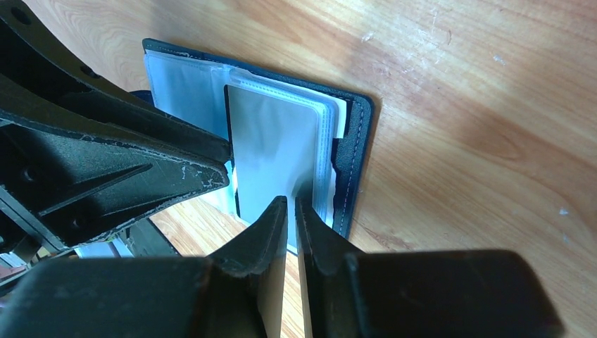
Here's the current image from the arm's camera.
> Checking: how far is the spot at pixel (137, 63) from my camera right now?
Around 22.4 cm.
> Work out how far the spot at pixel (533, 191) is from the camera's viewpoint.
Around 9.3 cm.
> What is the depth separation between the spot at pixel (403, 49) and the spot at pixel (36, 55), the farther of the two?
Around 2.5 cm.
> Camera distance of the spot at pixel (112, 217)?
Around 14.9 cm.
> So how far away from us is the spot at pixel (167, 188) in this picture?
Around 14.7 cm.
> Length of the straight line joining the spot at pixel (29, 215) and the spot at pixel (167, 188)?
Around 5.6 cm.
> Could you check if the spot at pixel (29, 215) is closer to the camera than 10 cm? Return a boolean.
False
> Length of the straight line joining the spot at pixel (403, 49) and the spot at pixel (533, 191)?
Around 6.1 cm.
